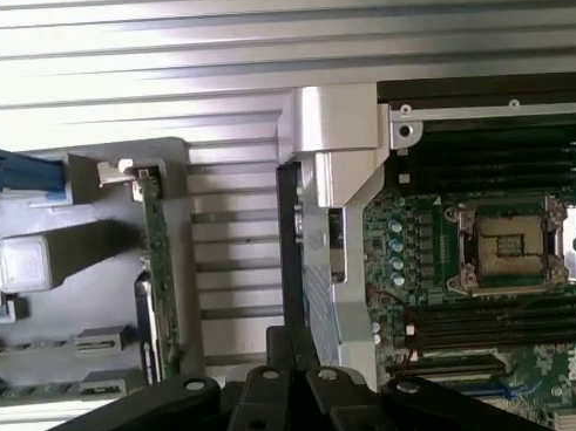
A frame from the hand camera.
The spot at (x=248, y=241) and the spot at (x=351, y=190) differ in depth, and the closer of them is the spot at (x=351, y=190).
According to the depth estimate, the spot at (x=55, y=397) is 35 centimetres from the camera.
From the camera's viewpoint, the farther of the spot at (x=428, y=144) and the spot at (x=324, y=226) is the spot at (x=428, y=144).
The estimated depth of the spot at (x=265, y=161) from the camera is 38 centimetres.
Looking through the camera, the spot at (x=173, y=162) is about 37 centimetres away.
